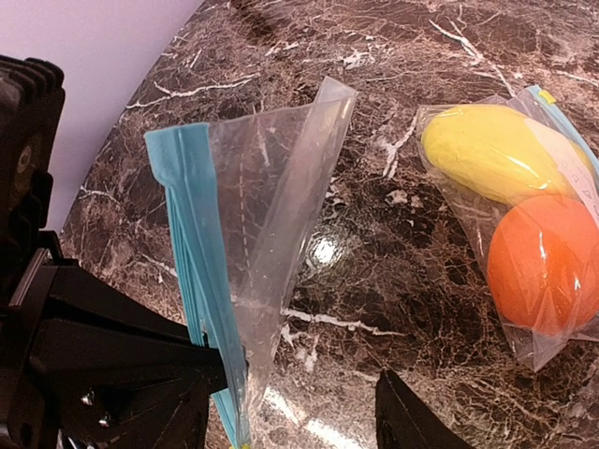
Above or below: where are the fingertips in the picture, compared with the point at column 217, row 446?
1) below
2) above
2
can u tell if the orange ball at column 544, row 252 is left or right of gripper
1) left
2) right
2
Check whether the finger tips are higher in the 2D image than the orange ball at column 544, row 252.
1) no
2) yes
1
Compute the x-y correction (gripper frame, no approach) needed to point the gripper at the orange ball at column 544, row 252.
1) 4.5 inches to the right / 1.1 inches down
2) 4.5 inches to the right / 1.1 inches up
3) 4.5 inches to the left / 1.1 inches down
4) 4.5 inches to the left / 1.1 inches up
2
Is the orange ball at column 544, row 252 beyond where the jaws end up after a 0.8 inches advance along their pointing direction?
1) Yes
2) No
1
